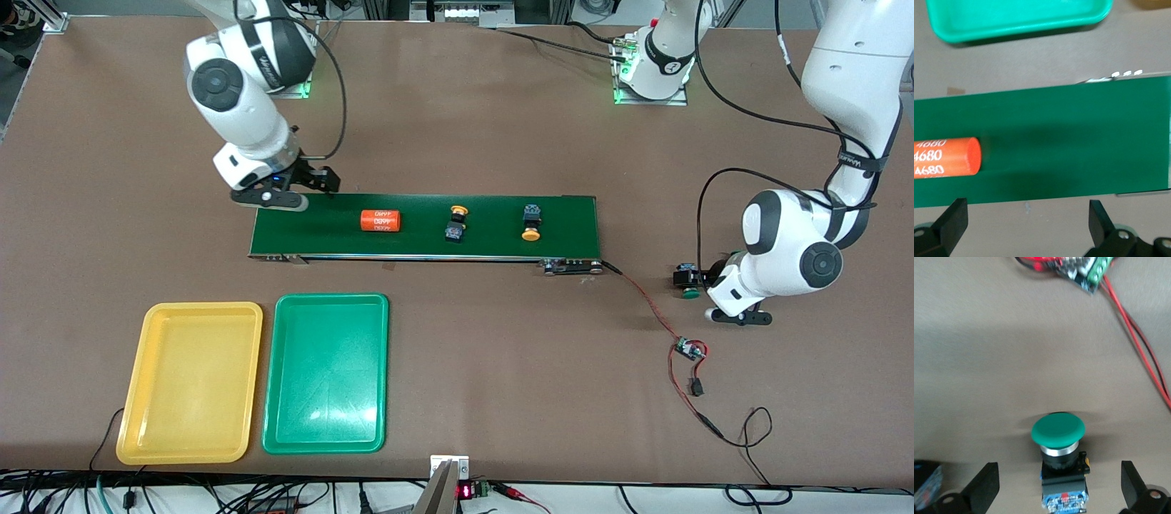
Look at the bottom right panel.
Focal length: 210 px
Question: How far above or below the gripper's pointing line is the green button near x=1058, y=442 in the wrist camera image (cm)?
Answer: up: 2.7 centimetres

